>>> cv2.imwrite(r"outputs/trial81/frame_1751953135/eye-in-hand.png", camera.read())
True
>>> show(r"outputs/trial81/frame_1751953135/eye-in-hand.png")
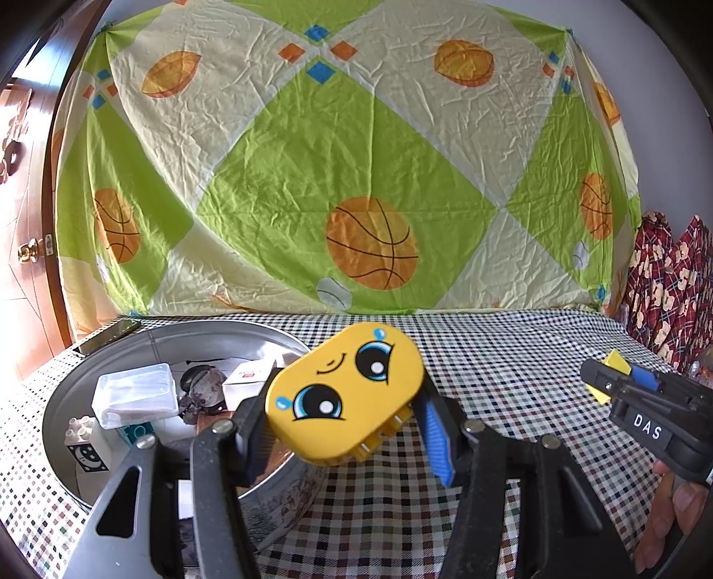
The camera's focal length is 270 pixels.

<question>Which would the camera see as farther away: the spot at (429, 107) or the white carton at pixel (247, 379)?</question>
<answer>the spot at (429, 107)</answer>
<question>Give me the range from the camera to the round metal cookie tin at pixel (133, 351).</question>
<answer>25.0 centimeters</answer>
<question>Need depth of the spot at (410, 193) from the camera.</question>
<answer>40.8 centimeters</answer>
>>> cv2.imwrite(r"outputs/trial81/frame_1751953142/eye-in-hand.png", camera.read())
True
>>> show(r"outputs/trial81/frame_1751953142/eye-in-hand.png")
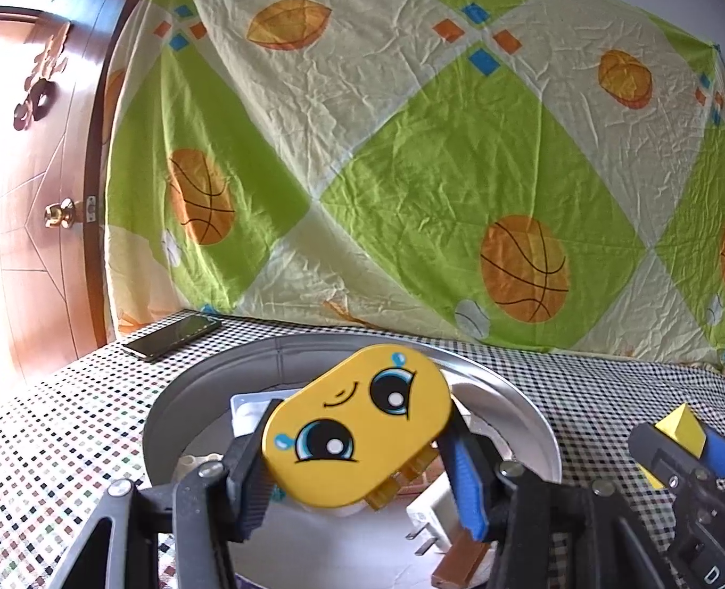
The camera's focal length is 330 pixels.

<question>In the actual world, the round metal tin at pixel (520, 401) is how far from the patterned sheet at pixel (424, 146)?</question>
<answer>34.1 centimeters</answer>
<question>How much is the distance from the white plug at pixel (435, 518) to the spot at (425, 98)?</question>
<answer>46.7 centimeters</answer>
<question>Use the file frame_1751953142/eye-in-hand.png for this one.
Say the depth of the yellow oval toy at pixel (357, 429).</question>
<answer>8.7 centimeters</answer>
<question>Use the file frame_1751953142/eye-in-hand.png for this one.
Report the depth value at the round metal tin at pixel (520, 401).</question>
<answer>21.7 centimeters</answer>
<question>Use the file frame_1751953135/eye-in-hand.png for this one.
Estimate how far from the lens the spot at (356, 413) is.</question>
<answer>8.6 centimeters</answer>
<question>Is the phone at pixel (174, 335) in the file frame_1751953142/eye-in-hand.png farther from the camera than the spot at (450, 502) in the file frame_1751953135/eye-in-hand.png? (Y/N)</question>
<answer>Y</answer>
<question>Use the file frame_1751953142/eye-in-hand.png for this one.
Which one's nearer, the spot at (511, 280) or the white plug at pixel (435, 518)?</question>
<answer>the white plug at pixel (435, 518)</answer>
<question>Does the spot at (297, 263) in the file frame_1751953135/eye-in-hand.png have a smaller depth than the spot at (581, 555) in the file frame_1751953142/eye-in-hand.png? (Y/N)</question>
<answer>N</answer>
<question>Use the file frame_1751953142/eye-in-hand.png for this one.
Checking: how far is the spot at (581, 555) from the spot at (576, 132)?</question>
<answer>51.8 centimeters</answer>
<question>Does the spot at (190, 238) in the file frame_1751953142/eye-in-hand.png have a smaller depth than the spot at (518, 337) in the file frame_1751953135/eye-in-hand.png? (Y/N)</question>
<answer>N</answer>
